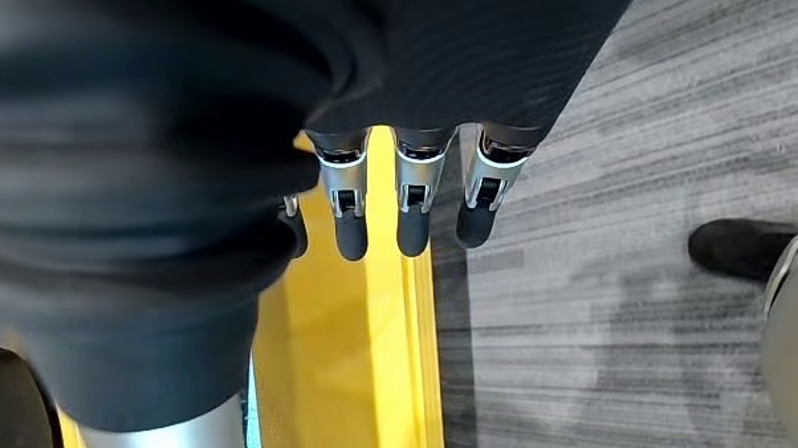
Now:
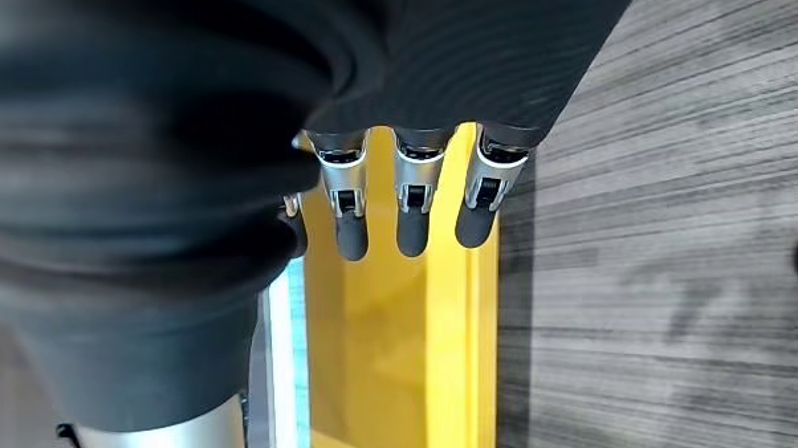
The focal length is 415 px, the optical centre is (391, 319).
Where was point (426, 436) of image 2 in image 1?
[377, 443]
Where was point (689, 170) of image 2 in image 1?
[595, 173]
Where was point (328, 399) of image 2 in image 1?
[277, 417]
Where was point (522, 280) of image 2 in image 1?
[458, 284]
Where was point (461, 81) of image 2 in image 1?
on the gripper
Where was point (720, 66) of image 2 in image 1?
[613, 80]
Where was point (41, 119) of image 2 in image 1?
on the gripper
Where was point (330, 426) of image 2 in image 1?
[283, 446]
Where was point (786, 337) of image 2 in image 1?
[689, 318]
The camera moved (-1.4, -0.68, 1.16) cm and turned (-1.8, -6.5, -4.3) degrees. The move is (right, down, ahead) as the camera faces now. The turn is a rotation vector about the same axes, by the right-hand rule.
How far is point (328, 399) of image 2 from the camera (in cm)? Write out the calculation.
Match in image 1: (277, 417)
Lens distortion: small
Corrected for the turn = (277, 417) rotated by (1.8, 6.5, 4.3) degrees = (321, 394)
Disparity in x = 321 - 328 = -7 px, too small to triangulate
Estimated depth ≈ 79.5 cm
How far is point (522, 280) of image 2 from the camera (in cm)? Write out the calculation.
Match in image 1: (458, 284)
Lens distortion: small
Corrected for the turn = (458, 284) rotated by (1.8, 6.5, 4.3) degrees = (511, 277)
Disparity in x = 511 - 522 = -11 px
Pixels from centre = 511 - 391 = 120 px
Depth = (focal length * move right - pixels from centre * move ahead) / disparity = (415 * (-1.4) - 120 * 1.16) / (-11) = (-581 - 139.2) / (-11) = -720.2 / (-11) = 65.5 cm
